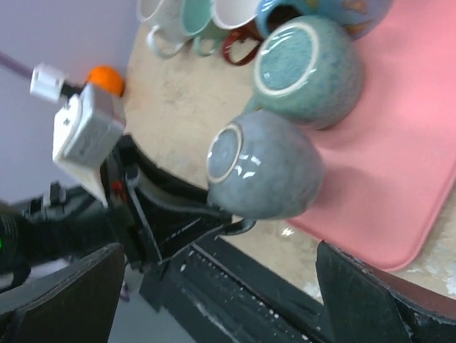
How far is the rounded teal glazed mug in front of your fingers, counting only the gripper's forward direction, in mm? Write numbers in words.
Answer:
Two hundred ten millimetres.
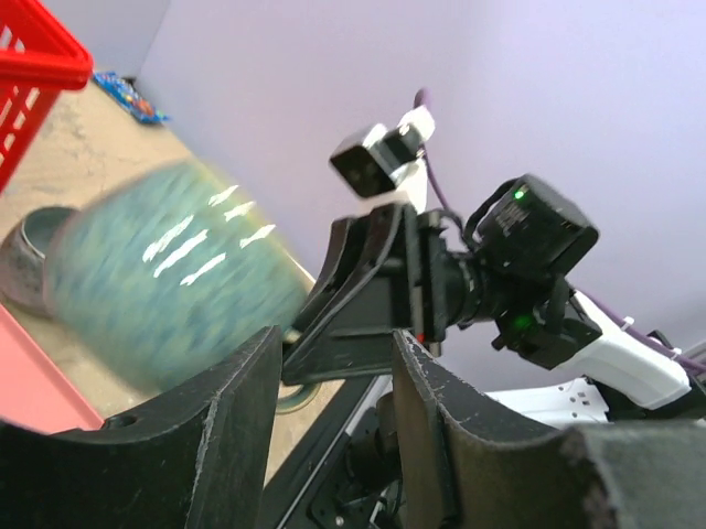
How far is the mug located at [167, 287] in front of your fingers, counting only the gripper's forward direction, in mm? Write numbers in words.
Answer:
Thirty-two millimetres.
